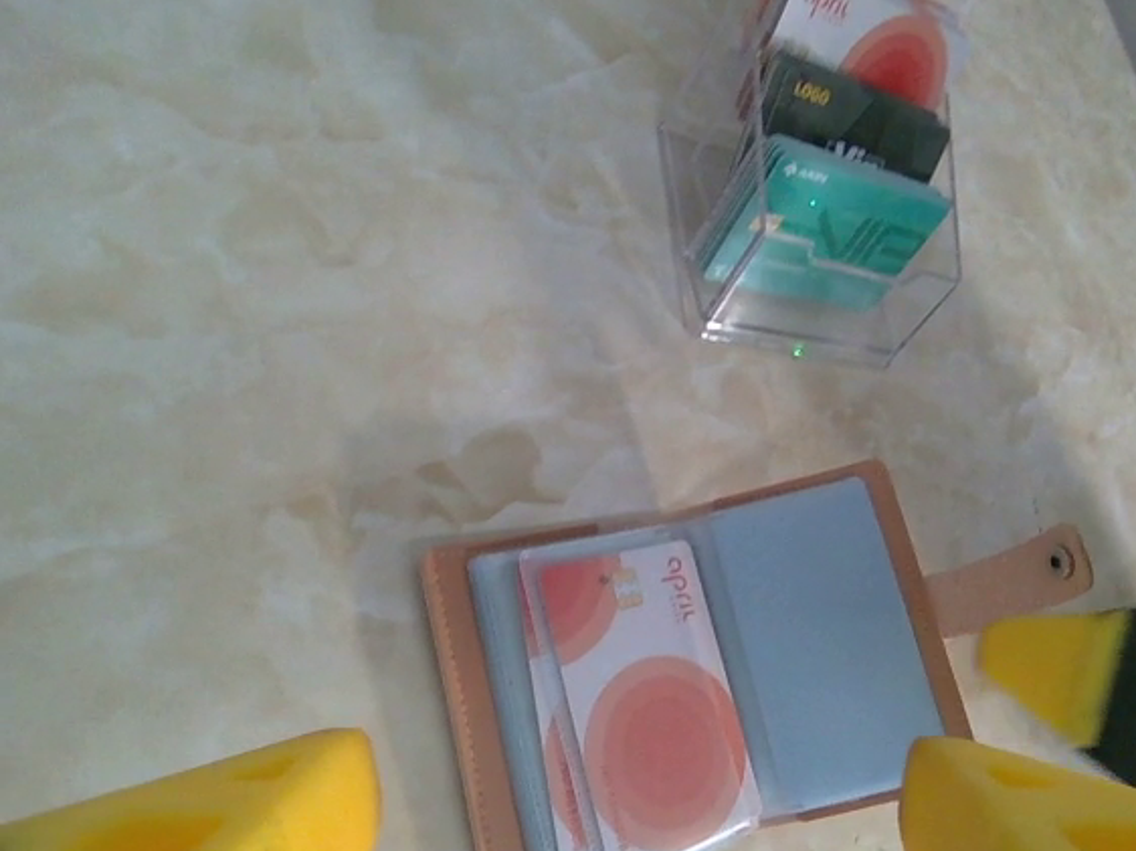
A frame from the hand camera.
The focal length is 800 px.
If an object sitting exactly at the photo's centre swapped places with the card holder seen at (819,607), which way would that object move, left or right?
right

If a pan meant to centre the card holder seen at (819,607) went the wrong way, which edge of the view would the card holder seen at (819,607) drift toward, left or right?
right

